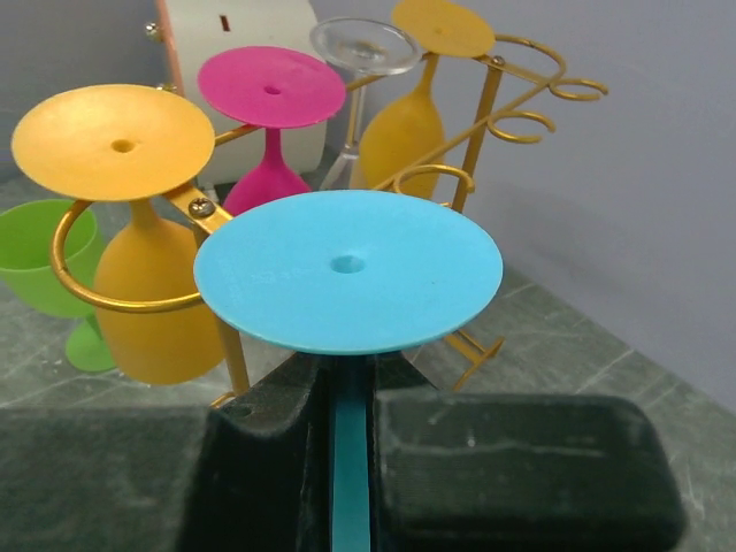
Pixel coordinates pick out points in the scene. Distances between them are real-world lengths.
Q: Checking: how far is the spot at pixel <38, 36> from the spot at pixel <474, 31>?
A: 59.5 cm.
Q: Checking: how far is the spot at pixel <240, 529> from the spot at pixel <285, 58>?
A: 26.5 cm.
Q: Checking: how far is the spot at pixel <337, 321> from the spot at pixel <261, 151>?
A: 51.8 cm.
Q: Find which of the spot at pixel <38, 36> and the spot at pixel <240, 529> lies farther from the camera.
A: The spot at pixel <38, 36>.
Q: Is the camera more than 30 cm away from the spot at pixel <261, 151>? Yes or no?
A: Yes.
